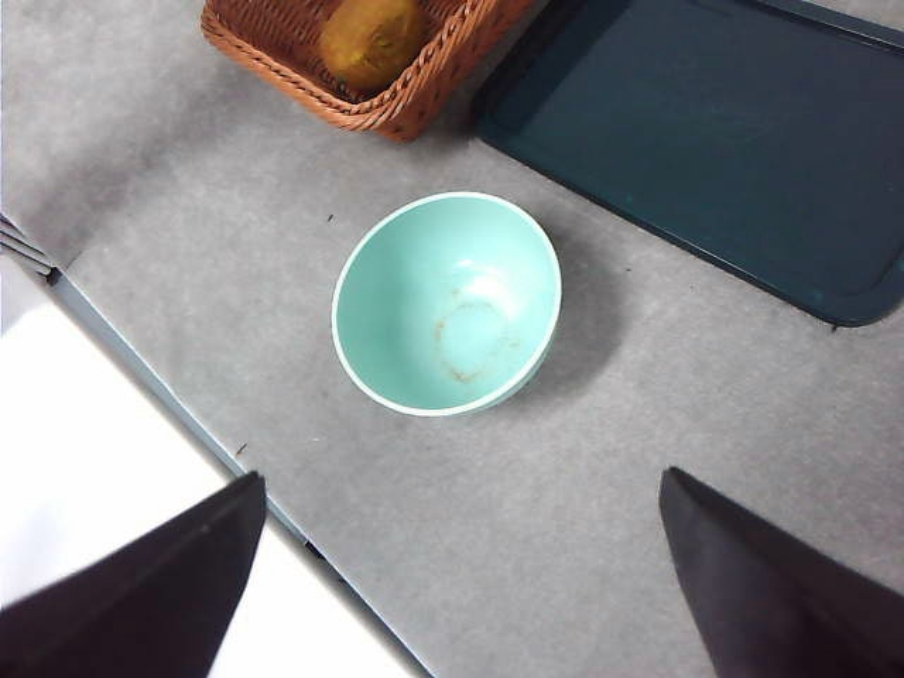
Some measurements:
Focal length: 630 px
- fingertip offset to the dark tray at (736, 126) (meters; positive means right and up and forward): 0.15, 0.05, 0.27
- Hand cam up/down from the tool axis for the basket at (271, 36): up
- the bowl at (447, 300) offset left or right of the jaws (meters; use signs: + is right): -0.01
